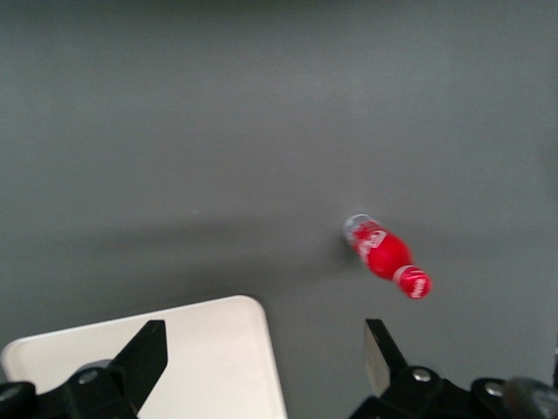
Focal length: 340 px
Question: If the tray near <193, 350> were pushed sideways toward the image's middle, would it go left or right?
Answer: Right.

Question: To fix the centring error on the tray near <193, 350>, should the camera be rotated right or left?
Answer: Left.

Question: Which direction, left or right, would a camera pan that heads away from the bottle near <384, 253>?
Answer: Left.

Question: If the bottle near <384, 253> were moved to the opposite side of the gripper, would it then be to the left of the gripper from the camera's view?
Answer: Yes.

